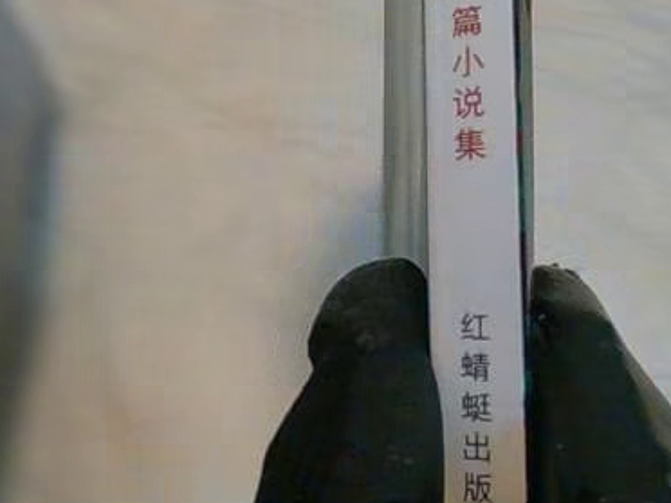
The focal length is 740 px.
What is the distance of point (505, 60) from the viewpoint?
0.072 meters

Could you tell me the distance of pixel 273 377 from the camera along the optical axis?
0.918ft

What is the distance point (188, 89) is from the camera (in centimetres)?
38.3

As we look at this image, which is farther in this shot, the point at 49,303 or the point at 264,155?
the point at 264,155

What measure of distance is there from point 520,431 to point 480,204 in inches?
0.87

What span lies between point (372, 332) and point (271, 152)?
0.950 feet

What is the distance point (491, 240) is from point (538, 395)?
0.016 metres

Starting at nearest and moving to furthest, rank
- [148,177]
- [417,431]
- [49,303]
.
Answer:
1. [417,431]
2. [49,303]
3. [148,177]

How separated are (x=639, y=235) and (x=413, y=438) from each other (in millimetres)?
300

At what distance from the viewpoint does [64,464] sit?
0.258 metres

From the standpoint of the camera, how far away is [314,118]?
0.372 m

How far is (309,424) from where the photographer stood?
67mm

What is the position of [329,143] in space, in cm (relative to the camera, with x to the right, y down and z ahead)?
(-0.3, -5.3, 36.1)

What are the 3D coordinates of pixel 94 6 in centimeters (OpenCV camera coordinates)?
(-13.6, -13.9, 42.6)

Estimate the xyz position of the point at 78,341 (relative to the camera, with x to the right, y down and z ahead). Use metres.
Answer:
(-0.097, 0.034, 0.287)

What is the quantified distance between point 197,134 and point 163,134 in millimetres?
16

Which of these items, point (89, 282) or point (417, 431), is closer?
point (417, 431)

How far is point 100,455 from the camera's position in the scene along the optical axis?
10.23 inches

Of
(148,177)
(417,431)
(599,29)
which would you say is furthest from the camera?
(599,29)

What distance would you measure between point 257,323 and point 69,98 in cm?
16.7

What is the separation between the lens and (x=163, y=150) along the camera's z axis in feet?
1.164

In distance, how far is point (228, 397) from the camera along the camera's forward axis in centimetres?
27.4
